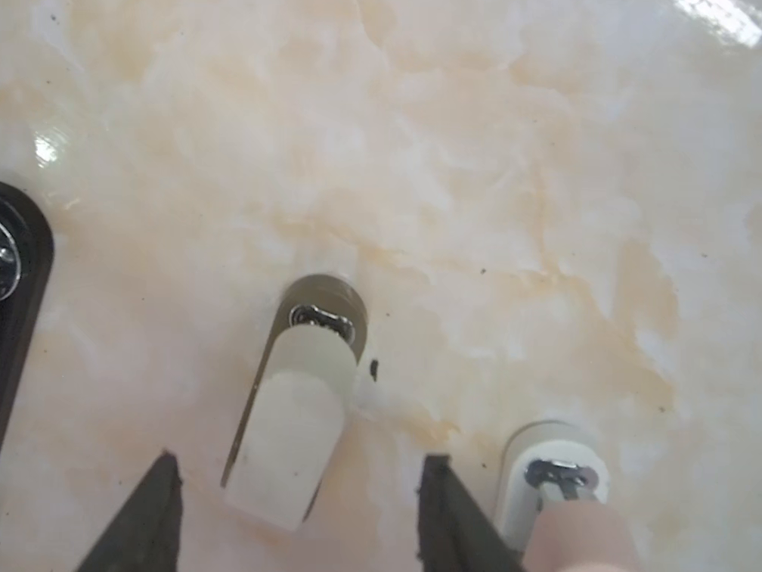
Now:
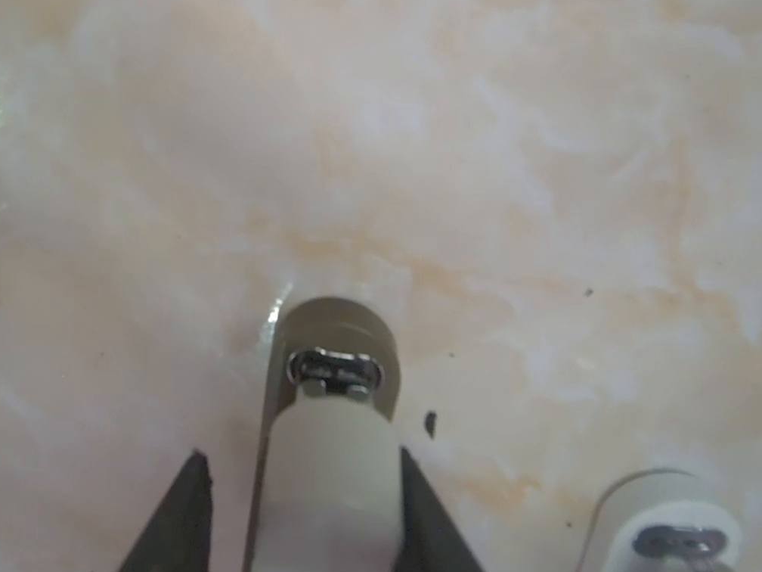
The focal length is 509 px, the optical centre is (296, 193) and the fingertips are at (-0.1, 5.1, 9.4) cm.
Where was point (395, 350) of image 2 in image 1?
[365, 316]
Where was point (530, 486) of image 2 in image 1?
[451, 428]
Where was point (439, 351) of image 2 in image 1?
[379, 311]
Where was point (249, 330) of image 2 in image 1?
[246, 286]
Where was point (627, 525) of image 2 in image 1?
[519, 459]
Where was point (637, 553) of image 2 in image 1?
[528, 483]
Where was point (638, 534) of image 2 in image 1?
[527, 467]
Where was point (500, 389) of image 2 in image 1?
[425, 344]
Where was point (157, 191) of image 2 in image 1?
[189, 182]
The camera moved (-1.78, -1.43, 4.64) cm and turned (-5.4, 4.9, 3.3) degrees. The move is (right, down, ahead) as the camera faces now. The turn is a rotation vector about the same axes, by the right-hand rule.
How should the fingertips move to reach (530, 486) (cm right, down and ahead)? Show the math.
Same point in image 1: (451, 428)
Lens distortion: small
Corrected for the turn = (451, 428) rotated by (5.4, -4.9, -3.3) degrees = (411, 360)
Parallax in y = 360 - 486 = -126 px
Pixels from centre = 360 - 193 = 167 px
Depth = (focal length * move down - pixels from centre * move ahead) / parallax = (509 * (-1.43) - 167 * 4.64) / (-126) = (-727.87 - 774.88) / (-126) = -1502.75 / (-126) = 11.9 cm
Right of the camera ≈ 5.5 cm
Down from the camera ≈ 6.4 cm
From the fingertips = (right, down, depth) - fingertips = (5.5, 6.4, 11.9) - (-0.1, 5.1, 9.4) = (5.6, 1.3, 2.5) cm
Between the fingers? no
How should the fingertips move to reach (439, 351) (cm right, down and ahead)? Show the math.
Same point in image 1: (379, 311)
Lens distortion: small
Corrected for the turn = (379, 311) rotated by (5.4, -4.9, -3.3) degrees = (339, 257)
Parallax in x = 339 - 439 = -100 px
Pixels from centre = 339 - 296 = 43 px
Depth = (focal length * move right - pixels from centre * move ahead) / parallax = (509 * (-1.78) - 43 * 4.64) / (-100) = (-906.02 - 199.52) / (-100) = -1105.54 / (-100) = 11.1 cm
Right of the camera ≈ 3.1 cm
Down from the camera ≈ 3.2 cm
From the fingertips = (right, down, depth) - fingertips = (3.1, 3.2, 11.1) - (-0.1, 5.1, 9.4) = (3.2, -1.9, 1.7) cm
Between the fingers? no
